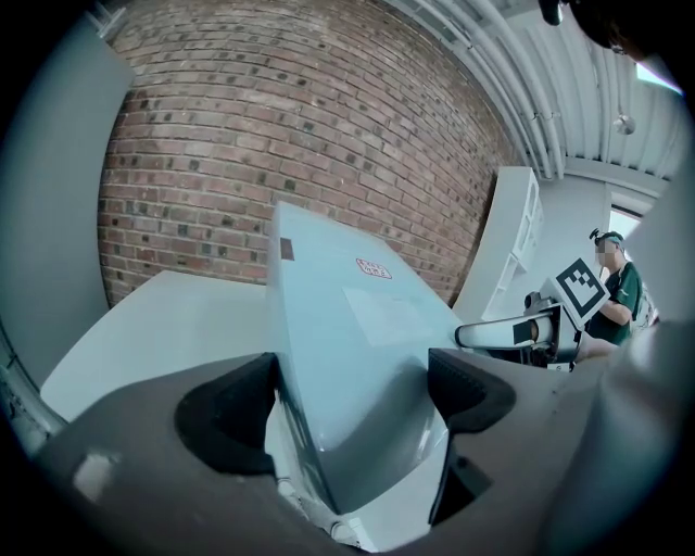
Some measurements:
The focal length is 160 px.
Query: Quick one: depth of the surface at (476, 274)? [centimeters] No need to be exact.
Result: ~105 cm
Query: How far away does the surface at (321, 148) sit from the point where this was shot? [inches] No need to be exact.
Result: ~20 in
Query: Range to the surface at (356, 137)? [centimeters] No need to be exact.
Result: ~54 cm
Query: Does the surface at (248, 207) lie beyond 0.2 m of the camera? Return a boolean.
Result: true
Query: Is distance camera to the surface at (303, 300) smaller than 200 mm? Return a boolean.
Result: true
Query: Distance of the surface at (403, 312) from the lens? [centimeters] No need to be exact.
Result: ~12 cm
